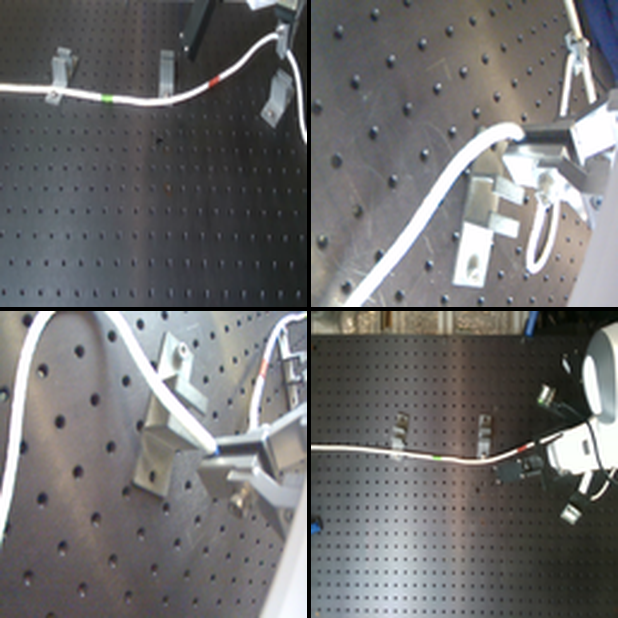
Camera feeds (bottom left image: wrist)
As for point (197,403) and point (37,340), the farther away is point (197,403).
From the viewpoint of this photo, point (173,353) is 18 cm away.
The estimated depth of point (22,530) from the camera is 12 cm.
In this image, the depth of point (238,415) is roughly 23 cm.
The real-world distance between point (22,530) and point (183,439) is approximately 10 cm.
Along the camera's viewing axis, point (135,585) is 16 cm out.
The camera depth at point (183,439) is 15 cm.
